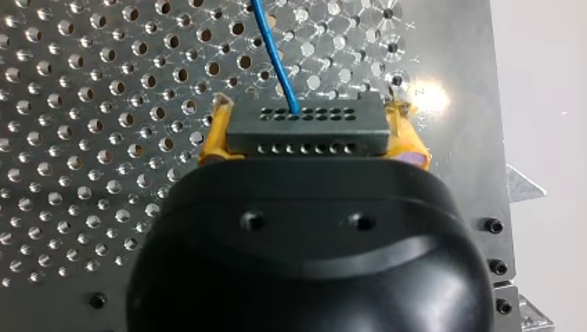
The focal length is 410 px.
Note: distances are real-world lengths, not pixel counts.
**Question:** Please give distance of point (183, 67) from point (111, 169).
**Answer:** approximately 0.08 metres

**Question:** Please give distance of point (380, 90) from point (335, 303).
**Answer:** approximately 0.21 metres

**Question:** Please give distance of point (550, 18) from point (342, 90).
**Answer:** approximately 0.14 metres

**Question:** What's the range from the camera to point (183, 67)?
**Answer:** approximately 0.25 metres

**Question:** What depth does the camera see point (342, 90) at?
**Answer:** approximately 0.26 metres

